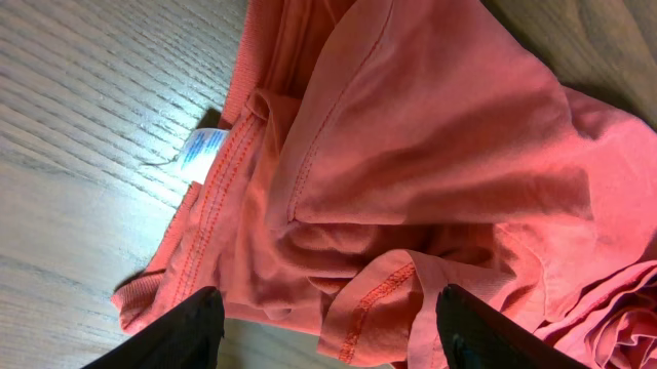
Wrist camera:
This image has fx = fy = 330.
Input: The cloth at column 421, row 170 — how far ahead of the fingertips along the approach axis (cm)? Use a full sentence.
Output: To be level with the cloth at column 421, row 170, the gripper must still advance 6.1 cm.
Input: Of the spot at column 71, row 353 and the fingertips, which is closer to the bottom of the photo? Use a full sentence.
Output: The spot at column 71, row 353 is nearer the bottom of the photo than the fingertips.
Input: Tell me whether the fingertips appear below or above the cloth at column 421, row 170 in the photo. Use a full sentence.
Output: In the photo, the fingertips are below the cloth at column 421, row 170.
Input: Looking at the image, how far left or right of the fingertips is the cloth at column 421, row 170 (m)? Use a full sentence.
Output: With respect to the gripper tips, the lateral displacement of the cloth at column 421, row 170 is 0.040 m to the right.
